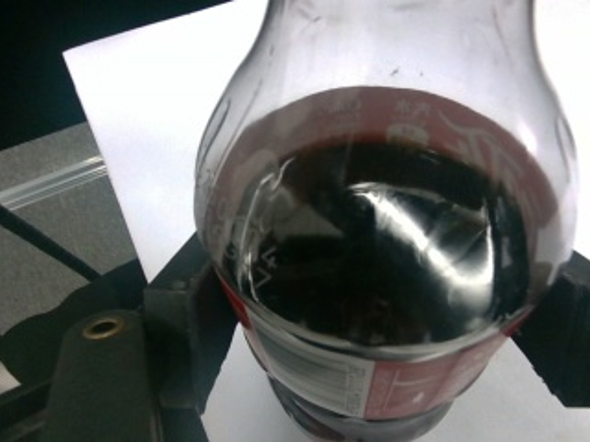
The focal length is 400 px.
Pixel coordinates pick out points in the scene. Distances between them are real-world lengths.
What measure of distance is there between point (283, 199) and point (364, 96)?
0.073ft

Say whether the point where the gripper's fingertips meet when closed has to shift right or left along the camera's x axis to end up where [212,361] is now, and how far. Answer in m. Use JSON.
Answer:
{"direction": "left", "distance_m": 0.035}

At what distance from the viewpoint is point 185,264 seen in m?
0.080

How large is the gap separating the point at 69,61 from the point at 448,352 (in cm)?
44.9

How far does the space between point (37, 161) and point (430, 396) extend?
1492mm

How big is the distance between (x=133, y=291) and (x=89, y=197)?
942 mm

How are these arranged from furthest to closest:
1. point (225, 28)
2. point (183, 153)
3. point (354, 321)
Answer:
point (225, 28) > point (183, 153) > point (354, 321)

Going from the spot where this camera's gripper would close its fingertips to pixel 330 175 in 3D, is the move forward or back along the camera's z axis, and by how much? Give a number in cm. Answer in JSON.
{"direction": "back", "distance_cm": 4.4}

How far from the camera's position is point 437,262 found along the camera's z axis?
0.204ft

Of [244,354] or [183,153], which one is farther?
[183,153]

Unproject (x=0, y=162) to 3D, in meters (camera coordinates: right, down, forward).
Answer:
(-0.909, -0.181, 1.321)

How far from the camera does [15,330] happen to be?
1.077 feet

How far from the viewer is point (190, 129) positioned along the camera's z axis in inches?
12.18

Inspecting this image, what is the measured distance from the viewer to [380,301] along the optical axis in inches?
2.39

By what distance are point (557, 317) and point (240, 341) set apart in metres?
0.148

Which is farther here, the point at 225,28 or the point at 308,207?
the point at 225,28

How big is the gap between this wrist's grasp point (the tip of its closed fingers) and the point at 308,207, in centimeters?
4.8

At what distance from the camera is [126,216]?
26.3 cm

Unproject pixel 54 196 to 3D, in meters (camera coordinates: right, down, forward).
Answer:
(-0.679, -0.071, 1.194)

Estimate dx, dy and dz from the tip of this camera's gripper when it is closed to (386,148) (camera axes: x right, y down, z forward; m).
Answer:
(-0.003, -0.019, -0.043)

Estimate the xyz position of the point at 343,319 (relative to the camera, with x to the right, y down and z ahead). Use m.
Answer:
(0.008, 0.015, 0.061)

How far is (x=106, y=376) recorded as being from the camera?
0.057 meters

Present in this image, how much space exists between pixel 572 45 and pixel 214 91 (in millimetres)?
305

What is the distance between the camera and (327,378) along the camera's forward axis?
0.220ft

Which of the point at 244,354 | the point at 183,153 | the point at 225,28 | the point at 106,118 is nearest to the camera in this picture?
the point at 244,354

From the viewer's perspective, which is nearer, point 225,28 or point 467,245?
point 467,245

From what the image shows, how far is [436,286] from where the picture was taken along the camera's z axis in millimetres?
61
